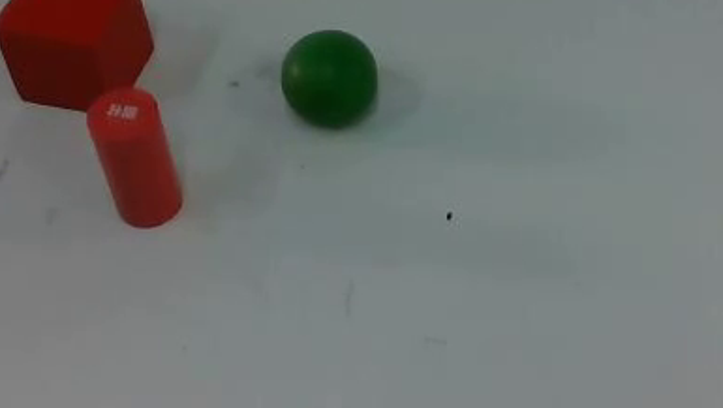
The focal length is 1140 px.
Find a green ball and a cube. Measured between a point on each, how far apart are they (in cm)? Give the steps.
Green ball: at (327, 76), depth ~ 50.7 cm
Cube: at (74, 32), depth ~ 50.6 cm
Difference in the image plane ~ 11.3 cm
Depth difference = 50.7 - 50.6 = 0.1 cm
Straight-line distance = sqrt(difference in the image plane**2 + depth difference**2) = sqrt(11.3**2 + 0.1**2) = 11.3 cm
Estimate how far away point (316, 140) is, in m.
0.526
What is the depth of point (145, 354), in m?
0.451
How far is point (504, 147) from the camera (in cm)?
52.1
